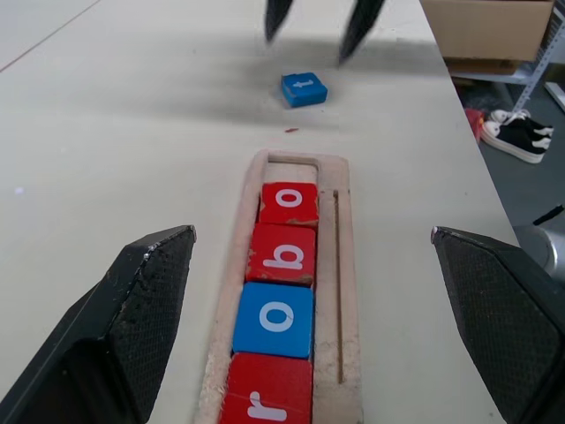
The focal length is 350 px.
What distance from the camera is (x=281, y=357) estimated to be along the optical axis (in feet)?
0.445

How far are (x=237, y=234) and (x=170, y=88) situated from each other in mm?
163

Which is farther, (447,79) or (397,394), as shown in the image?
(447,79)

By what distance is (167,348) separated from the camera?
0.079 meters

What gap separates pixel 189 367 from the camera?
0.139 m

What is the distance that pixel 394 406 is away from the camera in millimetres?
133

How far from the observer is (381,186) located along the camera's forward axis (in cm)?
21.4

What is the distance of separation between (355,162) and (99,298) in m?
0.190

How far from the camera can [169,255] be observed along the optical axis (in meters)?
0.083

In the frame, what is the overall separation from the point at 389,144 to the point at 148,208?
0.538ft

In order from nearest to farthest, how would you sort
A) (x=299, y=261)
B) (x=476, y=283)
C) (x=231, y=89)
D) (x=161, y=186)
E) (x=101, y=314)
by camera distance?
(x=101, y=314) < (x=476, y=283) < (x=299, y=261) < (x=161, y=186) < (x=231, y=89)

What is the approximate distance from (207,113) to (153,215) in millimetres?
101

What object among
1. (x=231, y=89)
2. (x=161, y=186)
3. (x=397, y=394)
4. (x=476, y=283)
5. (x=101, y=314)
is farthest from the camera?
(x=231, y=89)

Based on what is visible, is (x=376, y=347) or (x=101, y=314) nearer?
(x=101, y=314)

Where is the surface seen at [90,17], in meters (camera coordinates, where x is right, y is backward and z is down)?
(-0.205, -0.367, -0.211)

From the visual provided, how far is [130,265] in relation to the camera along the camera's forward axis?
0.070 m

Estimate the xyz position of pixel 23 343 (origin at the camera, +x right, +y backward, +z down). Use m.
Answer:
(-0.109, -0.145, 0.054)

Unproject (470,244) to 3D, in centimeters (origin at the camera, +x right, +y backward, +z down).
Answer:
(4.6, -8.4, 0.7)

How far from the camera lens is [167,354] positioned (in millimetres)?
79

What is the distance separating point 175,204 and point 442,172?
0.169 meters

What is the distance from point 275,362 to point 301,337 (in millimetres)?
14

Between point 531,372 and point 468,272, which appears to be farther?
point 468,272

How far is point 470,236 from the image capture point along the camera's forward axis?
0.293ft
